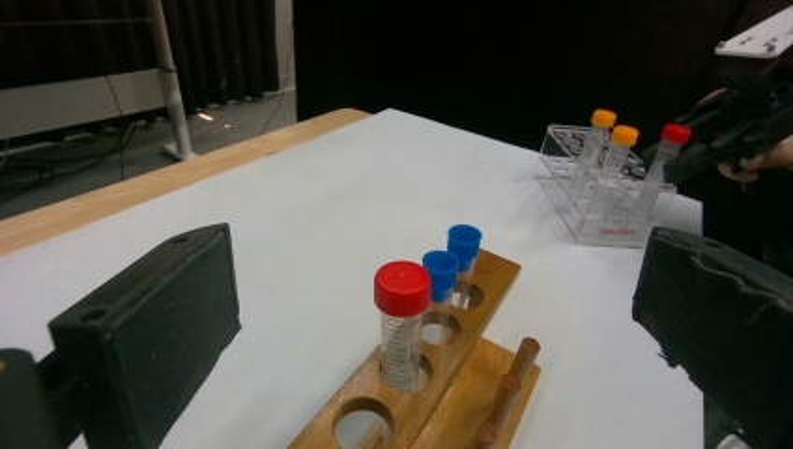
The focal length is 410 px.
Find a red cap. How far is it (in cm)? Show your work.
Location: (403, 275)
Opposite edges: (374, 289), (429, 289)
Size in the image = 429 − 374 = 55 px
Real size ≈ 2.0 cm
Depth = focal length × real size ÷ size in the image = 410 × 2.0 ÷ 55 = 14.9 cm
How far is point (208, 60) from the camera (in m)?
2.258
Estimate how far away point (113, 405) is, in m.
0.058
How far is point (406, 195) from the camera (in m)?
0.477
